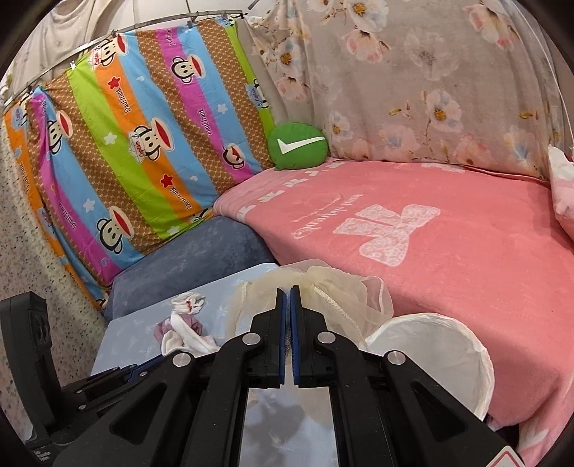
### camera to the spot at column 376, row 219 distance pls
0.563 metres from the camera.

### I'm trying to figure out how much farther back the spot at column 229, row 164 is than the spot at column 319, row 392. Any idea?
It's 0.846 metres farther away.

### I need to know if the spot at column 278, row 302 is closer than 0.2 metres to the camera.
yes

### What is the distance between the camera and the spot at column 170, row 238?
It's about 1.043 metres away.

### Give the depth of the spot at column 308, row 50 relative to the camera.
Around 0.802 metres.

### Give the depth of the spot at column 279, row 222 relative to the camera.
Approximately 0.718 metres.

